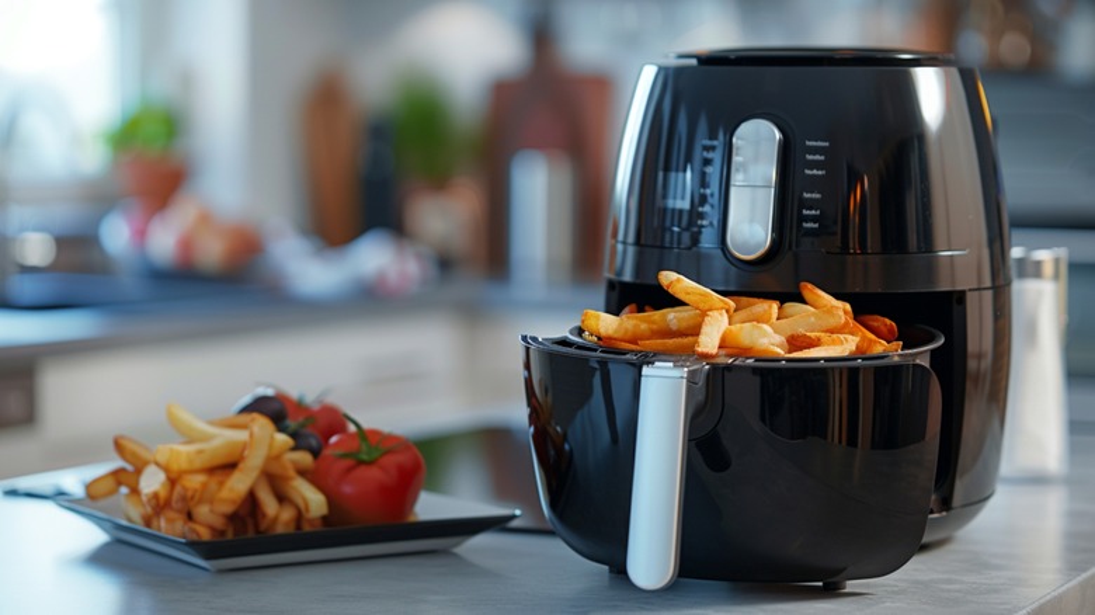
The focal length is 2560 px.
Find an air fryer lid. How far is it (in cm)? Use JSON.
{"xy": [817, 56], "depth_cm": 161.6}
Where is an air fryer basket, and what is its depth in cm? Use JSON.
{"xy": [747, 459], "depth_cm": 145.9}
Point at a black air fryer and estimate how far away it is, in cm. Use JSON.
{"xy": [767, 230], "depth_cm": 159.5}
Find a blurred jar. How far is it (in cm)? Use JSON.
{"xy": [1036, 368], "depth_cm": 191.4}
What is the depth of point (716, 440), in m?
1.46
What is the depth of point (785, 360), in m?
1.45
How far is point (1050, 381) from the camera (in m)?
1.92
